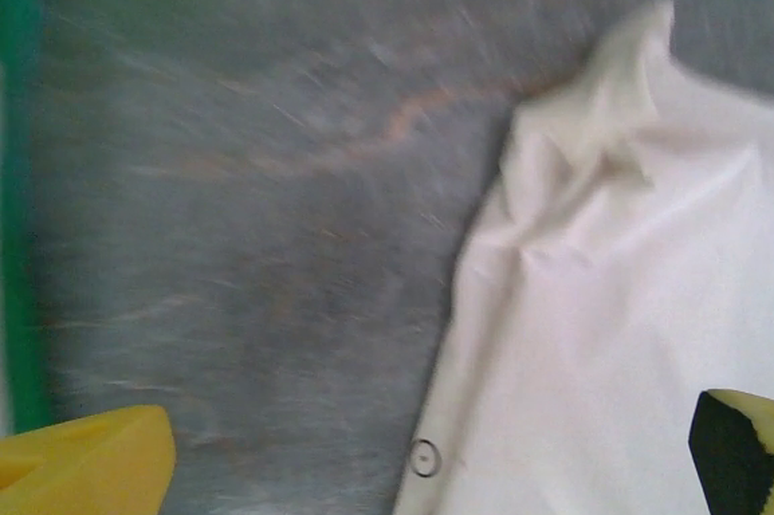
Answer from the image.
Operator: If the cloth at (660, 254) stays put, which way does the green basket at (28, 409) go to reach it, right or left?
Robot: right
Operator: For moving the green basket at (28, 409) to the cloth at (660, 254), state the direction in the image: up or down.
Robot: up
